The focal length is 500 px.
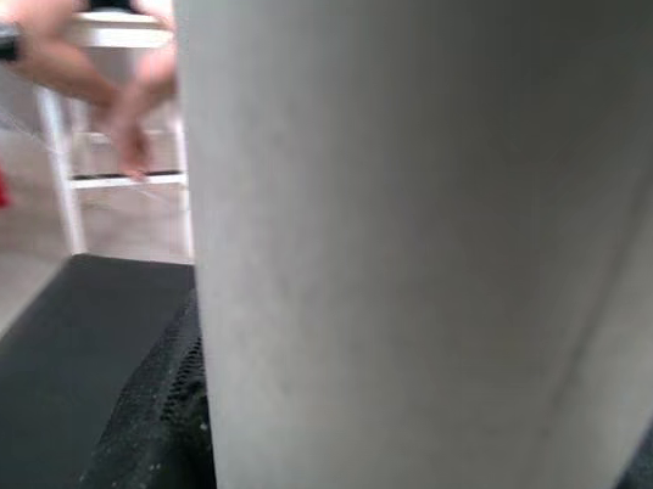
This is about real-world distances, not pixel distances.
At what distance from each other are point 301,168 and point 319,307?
1.4cm

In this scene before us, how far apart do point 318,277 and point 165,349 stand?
0.035 metres

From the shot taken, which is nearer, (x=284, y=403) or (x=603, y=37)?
(x=603, y=37)

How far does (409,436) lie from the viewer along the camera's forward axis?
56 mm

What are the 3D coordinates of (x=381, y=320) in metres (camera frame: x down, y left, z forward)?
(0.007, -0.005, 0.049)

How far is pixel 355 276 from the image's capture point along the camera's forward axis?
4.7cm

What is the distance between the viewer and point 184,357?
0.068 m

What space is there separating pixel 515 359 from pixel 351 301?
0.057ft

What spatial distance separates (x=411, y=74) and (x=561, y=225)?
18 mm

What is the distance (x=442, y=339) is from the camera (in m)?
0.049

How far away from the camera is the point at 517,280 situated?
4.5 centimetres

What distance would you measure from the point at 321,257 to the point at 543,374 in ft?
0.085

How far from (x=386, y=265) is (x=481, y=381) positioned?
17mm

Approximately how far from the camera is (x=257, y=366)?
0.057 meters

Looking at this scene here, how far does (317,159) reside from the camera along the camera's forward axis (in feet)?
0.143

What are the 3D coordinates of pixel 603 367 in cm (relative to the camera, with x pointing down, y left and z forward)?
(1.3, -2.8, 5.2)

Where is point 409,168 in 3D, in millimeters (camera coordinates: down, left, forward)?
(-6, -7, 42)

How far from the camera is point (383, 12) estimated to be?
0.037 m

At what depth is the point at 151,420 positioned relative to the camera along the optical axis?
0.062 m
